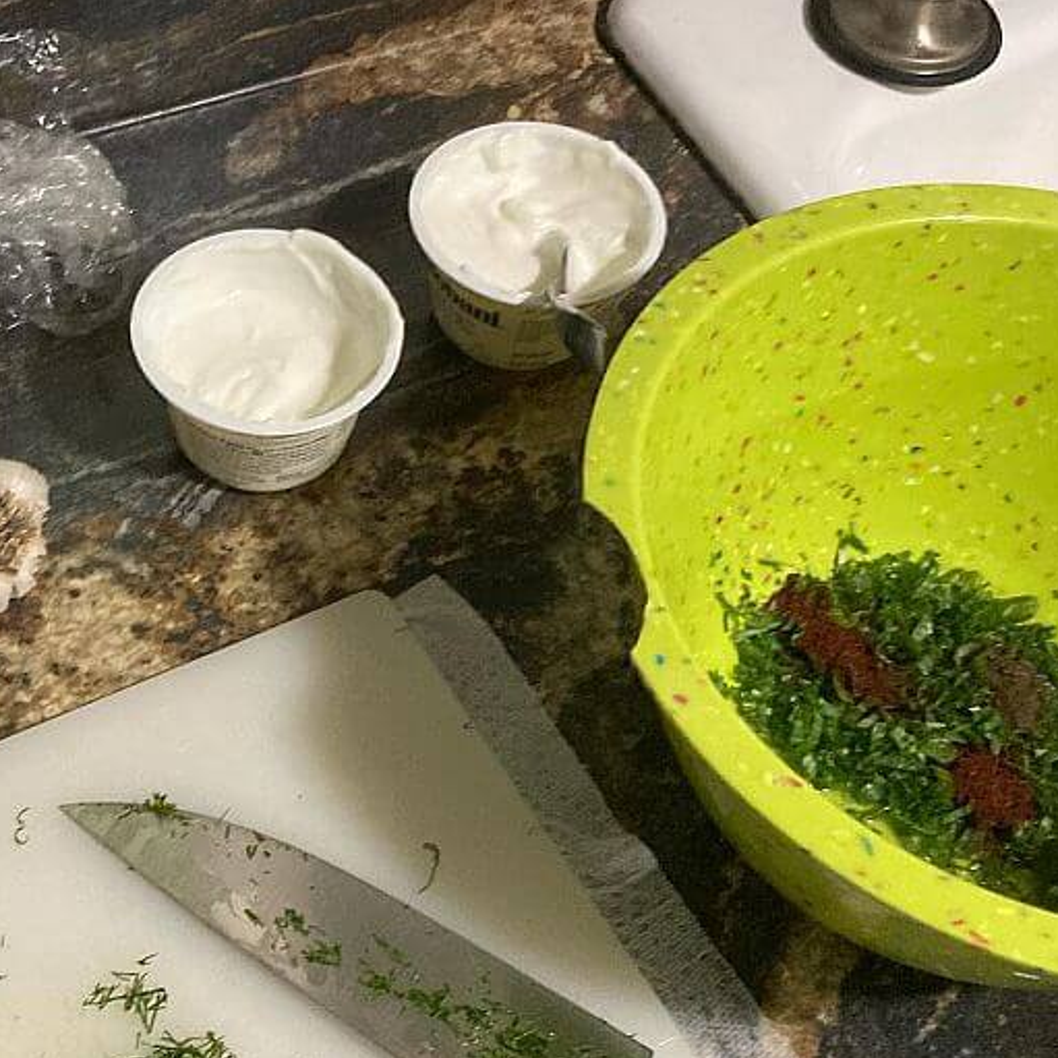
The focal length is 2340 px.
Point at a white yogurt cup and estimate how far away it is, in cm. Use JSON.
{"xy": [266, 350], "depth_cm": 75.5}
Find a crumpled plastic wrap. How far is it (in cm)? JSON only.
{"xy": [17, 181], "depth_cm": 80.2}
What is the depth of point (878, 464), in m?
0.764
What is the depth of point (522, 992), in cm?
69.4
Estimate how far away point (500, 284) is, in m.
0.771
